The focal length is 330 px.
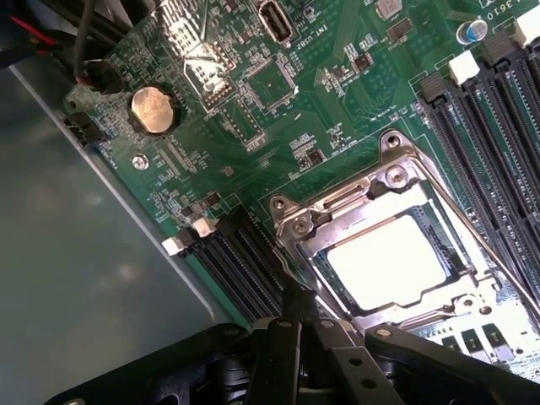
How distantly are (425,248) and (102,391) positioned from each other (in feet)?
0.417

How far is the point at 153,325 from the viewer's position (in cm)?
18.3

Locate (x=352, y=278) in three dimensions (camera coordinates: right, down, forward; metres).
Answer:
(0.038, 0.033, 0.154)

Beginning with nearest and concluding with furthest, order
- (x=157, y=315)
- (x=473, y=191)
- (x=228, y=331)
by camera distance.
(x=228, y=331) → (x=473, y=191) → (x=157, y=315)

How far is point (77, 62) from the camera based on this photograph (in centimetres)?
11.5

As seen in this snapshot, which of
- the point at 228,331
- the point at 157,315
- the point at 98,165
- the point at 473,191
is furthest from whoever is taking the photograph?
the point at 157,315

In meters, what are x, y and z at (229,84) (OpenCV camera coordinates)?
(-0.016, -0.050, 0.137)

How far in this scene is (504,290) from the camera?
14.9cm

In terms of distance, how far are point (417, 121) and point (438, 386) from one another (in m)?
0.093

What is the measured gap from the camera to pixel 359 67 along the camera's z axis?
12.5cm

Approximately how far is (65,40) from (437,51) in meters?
0.145

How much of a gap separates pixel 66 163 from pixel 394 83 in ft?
0.487

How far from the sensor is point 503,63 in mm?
103

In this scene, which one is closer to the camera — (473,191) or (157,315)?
(473,191)

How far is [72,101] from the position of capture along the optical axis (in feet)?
0.507

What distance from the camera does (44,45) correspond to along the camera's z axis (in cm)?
12.7

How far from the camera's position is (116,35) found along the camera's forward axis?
0.147 m

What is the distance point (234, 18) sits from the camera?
12.7cm

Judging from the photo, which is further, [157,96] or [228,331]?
[157,96]

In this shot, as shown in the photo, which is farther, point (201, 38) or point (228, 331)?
point (201, 38)

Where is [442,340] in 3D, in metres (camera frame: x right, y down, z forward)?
(0.088, 0.068, 0.167)

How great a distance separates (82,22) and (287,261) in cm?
12.8

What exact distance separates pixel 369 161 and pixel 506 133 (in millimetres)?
50
